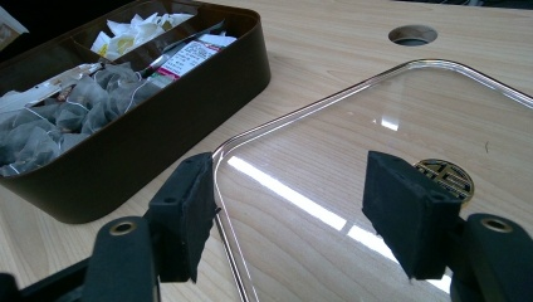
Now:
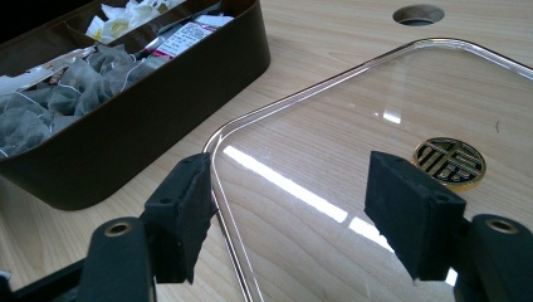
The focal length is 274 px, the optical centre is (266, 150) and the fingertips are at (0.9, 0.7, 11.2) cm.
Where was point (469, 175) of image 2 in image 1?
[458, 196]
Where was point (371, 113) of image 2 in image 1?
[368, 132]
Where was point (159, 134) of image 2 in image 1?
[163, 149]
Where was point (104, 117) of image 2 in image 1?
[112, 134]
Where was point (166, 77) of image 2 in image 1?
[172, 95]
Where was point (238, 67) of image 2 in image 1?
[240, 85]
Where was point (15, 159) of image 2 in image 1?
[26, 175]
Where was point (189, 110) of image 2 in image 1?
[192, 126]
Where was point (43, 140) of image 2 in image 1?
[53, 157]
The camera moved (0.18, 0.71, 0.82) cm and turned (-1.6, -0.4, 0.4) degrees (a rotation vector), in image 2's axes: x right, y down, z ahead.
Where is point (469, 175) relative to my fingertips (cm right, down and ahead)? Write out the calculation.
Match in image 1: (458, 196)
Lens distortion: small
With the camera's turn undone = (458, 196) rotated by (1.6, 0.4, -0.4) degrees = (460, 187)
Disparity in y = 187 - 175 = 12 px
Pixels from centre = 187 - 150 = 37 px
Depth = (focal length * move down - pixels from centre * move ahead) / disparity = (274 * 0.71 - 37 * 0.82) / 12 = (194.54 - 30.34) / 12 = 164.2 / 12 = 13.7 cm
Right of the camera ≈ 10.3 cm
Down from the camera ≈ 1.3 cm
From the fingertips = (right, down, depth) - fingertips = (10.3, 1.3, 13.7) - (0.9, 0.7, 11.2) = (9.4, 0.6, 2.5) cm
Would closing now pinch that exact spot? no
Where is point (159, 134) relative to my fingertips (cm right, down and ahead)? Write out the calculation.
Match in image 1: (163, 149)
Lens distortion: small
With the camera's turn undone = (163, 149) rotated by (1.6, 0.4, -0.4) degrees = (165, 142)
Disparity in y = 142 - 134 = 8 px, too small to triangulate
Depth by eye ≈ 21.8 cm
Right of the camera = (x - centre x) * depth / focal length = (159 - 266) * 21.8 / 274 = -8.5 cm
Down from the camera = (y - centre y) * depth / focal length = (134 - 150) * 21.8 / 274 = -1.3 cm
From the fingertips = (right, down, depth) - fingertips = (-8.5, -1.3, 21.8) - (0.9, 0.7, 11.2) = (-9.4, -2.0, 10.6) cm
Would closing now pinch that exact spot? no
